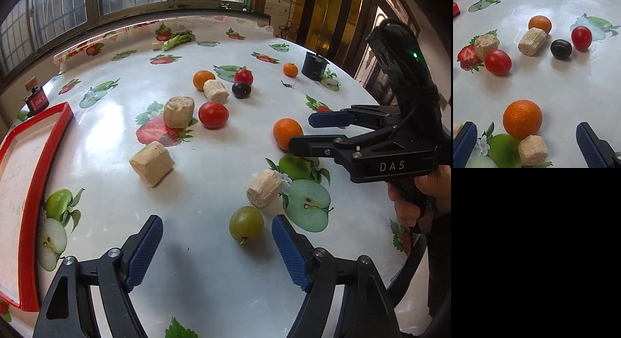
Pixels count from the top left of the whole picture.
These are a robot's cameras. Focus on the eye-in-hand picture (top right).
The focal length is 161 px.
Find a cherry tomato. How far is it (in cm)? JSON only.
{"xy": [581, 37], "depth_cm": 19.8}
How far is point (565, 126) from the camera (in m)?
0.153
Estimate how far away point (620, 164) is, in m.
0.063
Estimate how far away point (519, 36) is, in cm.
25.0
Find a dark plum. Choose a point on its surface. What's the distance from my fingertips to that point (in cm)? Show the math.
Where the fingertips would meet: at (527, 125), depth ~ 12.9 cm
Dark plum: at (560, 49), depth ~ 19.8 cm
Forward = object depth - fingertip depth = 19.8 - 12.9 = 6.9 cm
Right of the fingertips ~ 4.3 cm
Down from the fingertips ~ -7.8 cm
Straight-line distance = sqrt(forward**2 + right**2 + down**2) = sqrt(6.9**2 + 4.3**2 + (-7.8)**2) = 11.3 cm
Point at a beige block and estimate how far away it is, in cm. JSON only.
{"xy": [532, 149], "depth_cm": 12.2}
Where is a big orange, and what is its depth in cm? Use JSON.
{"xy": [522, 118], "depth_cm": 13.2}
